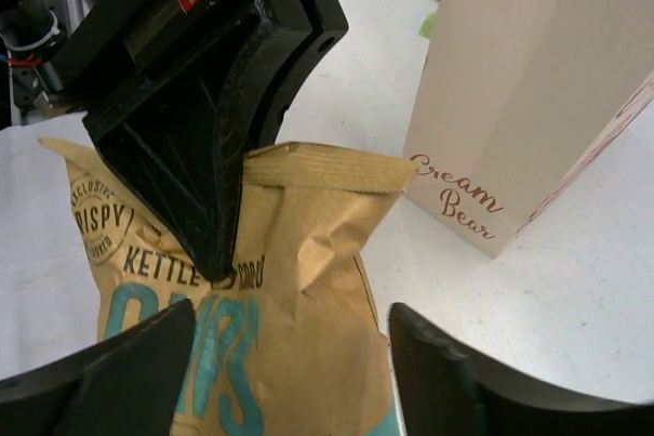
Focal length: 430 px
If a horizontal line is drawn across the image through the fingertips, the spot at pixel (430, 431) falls below it.
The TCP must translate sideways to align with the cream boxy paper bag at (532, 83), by 12.3 cm to the right.
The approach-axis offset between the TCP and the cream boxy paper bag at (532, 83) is 13.2 cm.
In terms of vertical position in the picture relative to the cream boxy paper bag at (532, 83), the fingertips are further down.
